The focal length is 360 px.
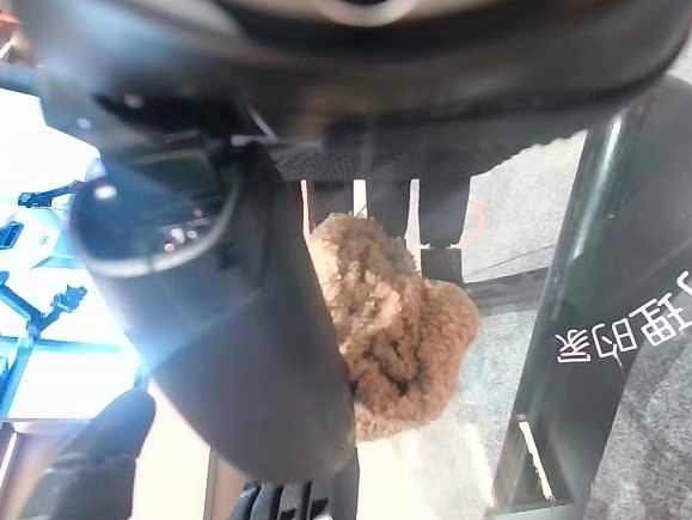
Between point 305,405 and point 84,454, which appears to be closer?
point 305,405

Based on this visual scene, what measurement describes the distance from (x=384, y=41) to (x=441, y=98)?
0.011 metres

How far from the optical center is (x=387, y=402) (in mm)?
86

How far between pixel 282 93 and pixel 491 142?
35 mm

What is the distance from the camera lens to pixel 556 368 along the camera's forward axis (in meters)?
0.283

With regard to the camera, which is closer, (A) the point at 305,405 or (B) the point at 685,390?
(A) the point at 305,405

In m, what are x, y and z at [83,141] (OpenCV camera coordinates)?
(-0.038, -0.017, 0.054)

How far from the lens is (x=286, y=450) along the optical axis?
80 mm

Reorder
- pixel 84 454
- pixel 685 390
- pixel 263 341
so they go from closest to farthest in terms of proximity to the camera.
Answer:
pixel 263 341
pixel 84 454
pixel 685 390

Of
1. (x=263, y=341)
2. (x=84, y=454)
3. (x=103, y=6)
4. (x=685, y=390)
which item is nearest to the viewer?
(x=103, y=6)

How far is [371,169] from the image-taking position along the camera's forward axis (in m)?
0.073

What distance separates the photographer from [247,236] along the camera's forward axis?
2.19 inches

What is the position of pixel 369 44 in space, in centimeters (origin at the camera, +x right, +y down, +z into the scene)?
(0.3, -2.6, 4.5)

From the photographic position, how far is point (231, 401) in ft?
0.223

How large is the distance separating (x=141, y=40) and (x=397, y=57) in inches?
1.19

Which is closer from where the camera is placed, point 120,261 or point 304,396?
point 120,261

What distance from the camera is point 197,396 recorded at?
2.60 inches

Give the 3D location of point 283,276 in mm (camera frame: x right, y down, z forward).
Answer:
(-11, 3, 62)

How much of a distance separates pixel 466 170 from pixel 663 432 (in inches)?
10.08

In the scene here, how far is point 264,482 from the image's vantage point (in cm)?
8.6

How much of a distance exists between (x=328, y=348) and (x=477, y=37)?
58 mm

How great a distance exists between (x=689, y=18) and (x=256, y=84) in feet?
0.195

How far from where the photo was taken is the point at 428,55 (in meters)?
0.046
